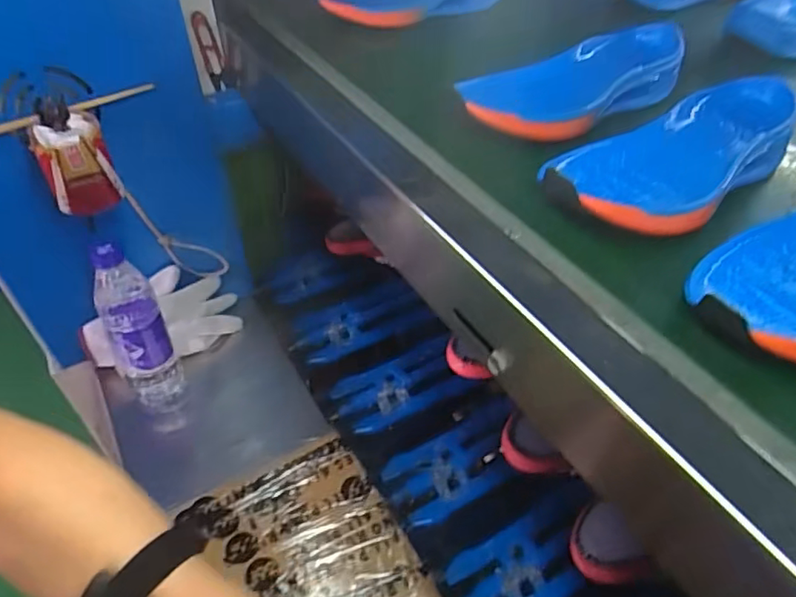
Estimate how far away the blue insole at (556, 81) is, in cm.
50.3
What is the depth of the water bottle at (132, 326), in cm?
70.2
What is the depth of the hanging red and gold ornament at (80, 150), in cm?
61.0
